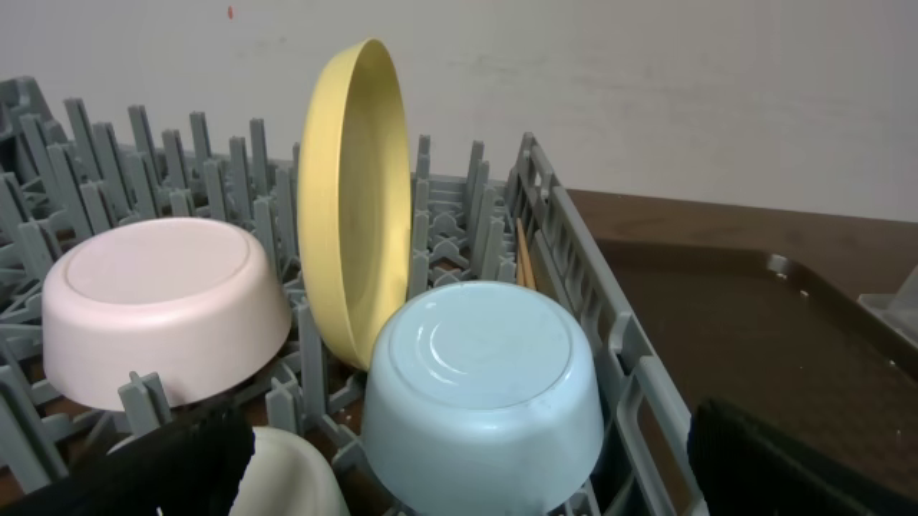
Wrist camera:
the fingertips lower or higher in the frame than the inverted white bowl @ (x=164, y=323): lower
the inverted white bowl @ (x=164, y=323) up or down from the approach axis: down
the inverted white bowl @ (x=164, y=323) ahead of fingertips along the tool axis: 0.10 m
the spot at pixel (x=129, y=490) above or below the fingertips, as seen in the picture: below
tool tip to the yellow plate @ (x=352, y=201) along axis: 0.21 m
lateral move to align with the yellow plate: 0.07 m to the left
